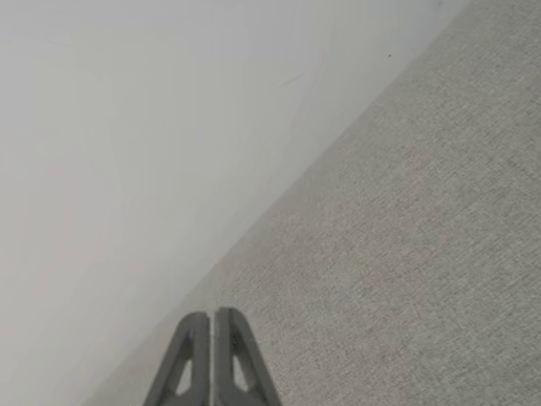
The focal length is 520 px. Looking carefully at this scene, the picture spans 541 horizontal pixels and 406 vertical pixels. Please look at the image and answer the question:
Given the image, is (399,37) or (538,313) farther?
(399,37)

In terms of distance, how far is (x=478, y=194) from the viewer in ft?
0.845

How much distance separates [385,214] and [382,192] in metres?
0.020

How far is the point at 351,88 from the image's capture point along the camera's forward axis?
21.57 inches

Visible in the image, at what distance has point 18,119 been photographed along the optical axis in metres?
0.499

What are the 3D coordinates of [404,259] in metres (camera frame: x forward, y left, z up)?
(0.268, -0.065, -0.029)

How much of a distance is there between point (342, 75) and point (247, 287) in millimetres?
269

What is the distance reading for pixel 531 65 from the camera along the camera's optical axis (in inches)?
11.43

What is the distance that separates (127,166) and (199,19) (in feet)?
0.543

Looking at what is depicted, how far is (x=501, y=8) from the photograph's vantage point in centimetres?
35.0

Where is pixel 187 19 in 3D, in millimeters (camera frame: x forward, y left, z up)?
(502, 81, 176)

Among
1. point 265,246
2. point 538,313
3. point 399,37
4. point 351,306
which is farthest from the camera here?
point 399,37

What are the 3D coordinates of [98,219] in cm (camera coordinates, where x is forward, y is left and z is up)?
(56.3, 19.4, -1.9)

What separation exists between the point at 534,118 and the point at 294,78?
31.0cm

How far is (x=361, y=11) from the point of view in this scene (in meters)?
0.526

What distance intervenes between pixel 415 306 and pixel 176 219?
14.95 inches

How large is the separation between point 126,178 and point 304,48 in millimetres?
227

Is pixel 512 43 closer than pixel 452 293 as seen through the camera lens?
No

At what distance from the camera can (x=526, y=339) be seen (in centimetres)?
19.8

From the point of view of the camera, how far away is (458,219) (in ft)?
0.843

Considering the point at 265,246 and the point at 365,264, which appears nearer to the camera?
the point at 365,264

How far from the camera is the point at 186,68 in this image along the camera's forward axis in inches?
20.52

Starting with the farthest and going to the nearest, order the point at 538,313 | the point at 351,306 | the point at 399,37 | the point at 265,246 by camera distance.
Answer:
the point at 399,37 > the point at 265,246 > the point at 351,306 > the point at 538,313
